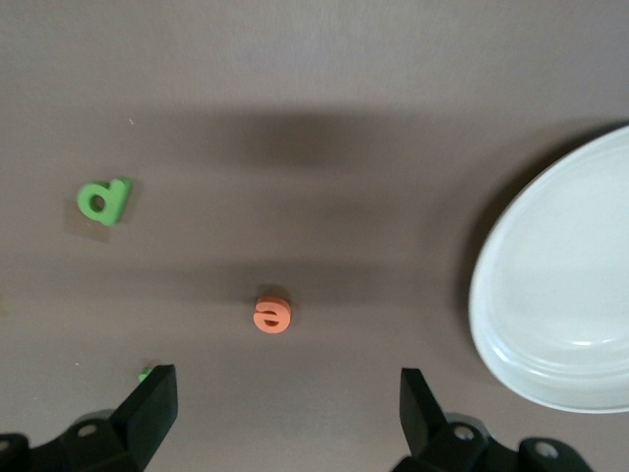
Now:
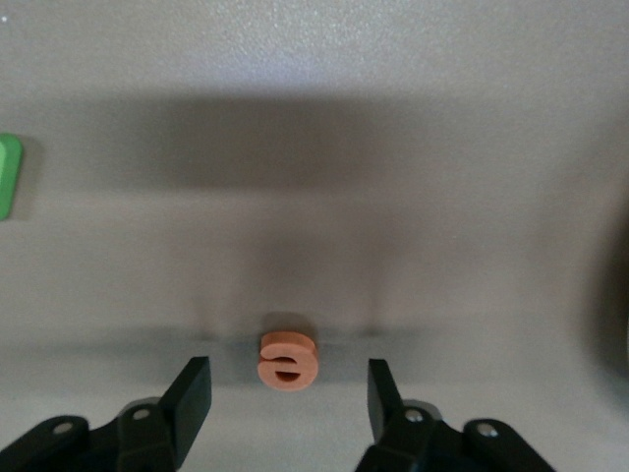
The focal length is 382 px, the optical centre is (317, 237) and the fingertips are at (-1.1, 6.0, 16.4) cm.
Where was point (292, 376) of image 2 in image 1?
[274, 323]
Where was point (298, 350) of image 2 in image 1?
[278, 307]
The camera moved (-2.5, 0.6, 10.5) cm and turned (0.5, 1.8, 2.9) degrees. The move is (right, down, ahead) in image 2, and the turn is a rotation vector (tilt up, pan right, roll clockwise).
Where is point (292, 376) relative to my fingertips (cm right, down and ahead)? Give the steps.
Same point in image 1: (274, 323)
Lens distortion: small
Without the rotation = (274, 323) rotated by (-0.5, -1.8, -2.9) degrees = (266, 329)
Parallax in y = 329 - 376 = -47 px
Pixels from centre = 329 - 237 = 92 px
Depth = (focal length × move down - pixels from centre × move ahead) / parallax = (382 × 0.6 - 92 × 10.5) / (-47) = (229.2 - 966) / (-47) = -736.8 / (-47) = 15.7 cm
Right of the camera = (x - centre x) × depth / focal length = (292 - 317) × 15.7 / 382 = -1.0 cm
Down from the camera = (y - centre y) × depth / focal length = (376 - 237) × 15.7 / 382 = 5.7 cm
From the fingertips = (right, down, depth) - fingertips = (-1.0, 5.7, 15.7) - (-1.1, 6.0, 16.4) = (0.1, -0.3, -0.7) cm
Between the fingers? yes
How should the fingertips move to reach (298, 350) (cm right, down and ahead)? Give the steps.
Same point in image 1: (278, 307)
Lens distortion: small
Without the rotation = (278, 307) rotated by (-0.5, -1.8, -2.9) degrees = (269, 313)
Parallax in y = 313 - 350 = -37 px
Pixels from centre = 313 - 237 = 76 px
Depth = (focal length × move down - pixels from centre × move ahead) / parallax = (382 × 0.6 - 76 × 10.5) / (-37) = (229.2 - 798) / (-37) = -568.8 / (-37) = 15.4 cm
Right of the camera = (x - centre x) × depth / focal length = (298 - 317) × 15.4 / 382 = -0.8 cm
Down from the camera = (y - centre y) × depth / focal length = (350 - 237) × 15.4 / 382 = 4.6 cm
From the fingertips = (right, down, depth) - fingertips = (-0.8, 4.6, 15.4) - (-1.1, 6.0, 16.4) = (0.3, -1.4, -1.0) cm
Between the fingers? maybe
